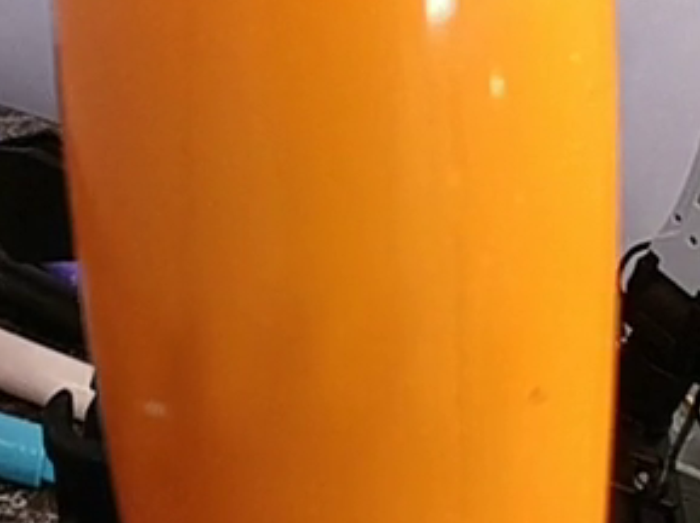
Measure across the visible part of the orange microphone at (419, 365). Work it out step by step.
True size ≈ 3.7 cm
Edge pixels: (101, 379), (612, 358)
Size in pixels = √((612 - 101)² + (379 - 358)²) = 511 px
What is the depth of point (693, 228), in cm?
49.4
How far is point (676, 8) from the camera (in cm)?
65.4
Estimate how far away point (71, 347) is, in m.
0.48
